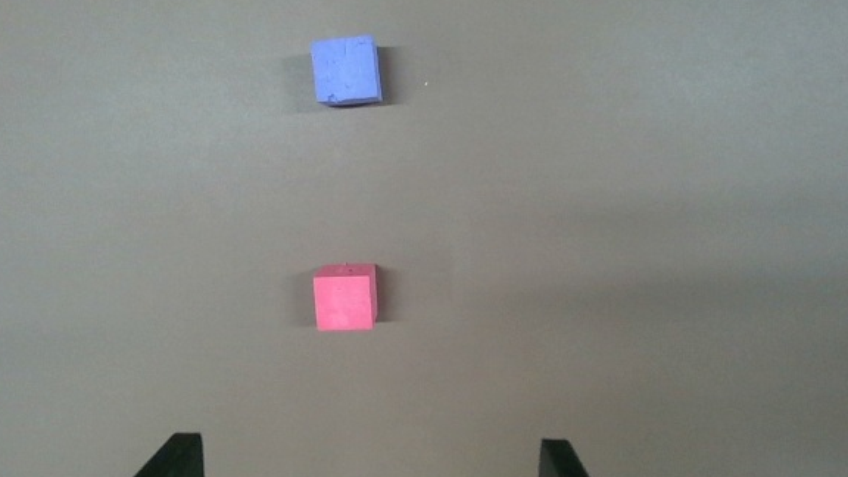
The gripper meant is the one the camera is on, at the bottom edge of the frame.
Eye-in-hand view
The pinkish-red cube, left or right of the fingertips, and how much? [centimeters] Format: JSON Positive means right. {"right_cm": -5.5}
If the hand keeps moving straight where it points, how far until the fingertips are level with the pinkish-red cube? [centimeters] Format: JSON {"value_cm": 44.0}
